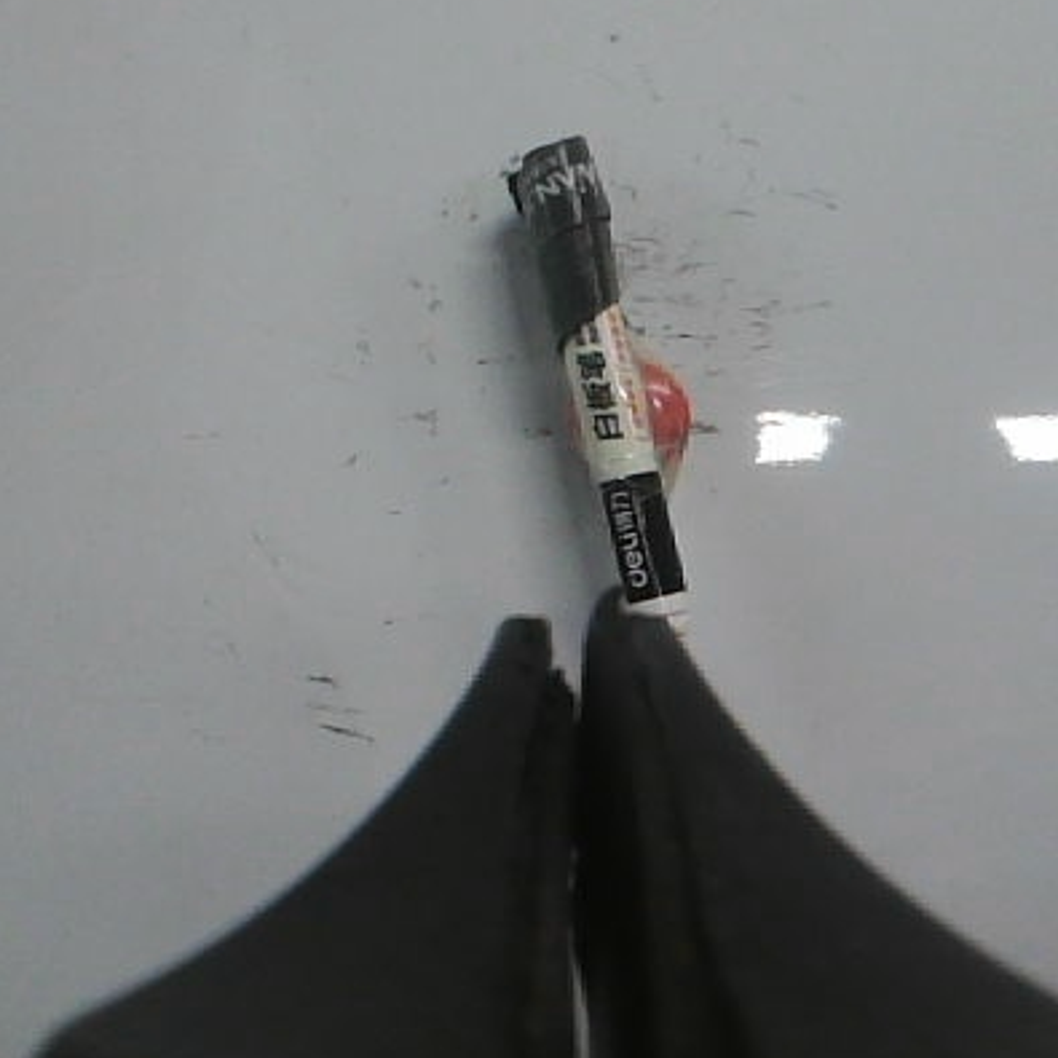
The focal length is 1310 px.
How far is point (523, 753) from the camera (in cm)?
9.6
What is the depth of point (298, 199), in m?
0.329
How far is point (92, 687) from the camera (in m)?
0.321
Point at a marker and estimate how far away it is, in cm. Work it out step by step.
Pixel: (555, 183)
Opposite edges: (545, 145), (677, 622)
Size in pixels = √((677 - 545)² + (622 - 145)²) = 495 px
True size ≈ 11.6 cm
Distance from the camera = focal length × true size / size in pixels = 1310 × 11.6 / 495 = 30.7 cm
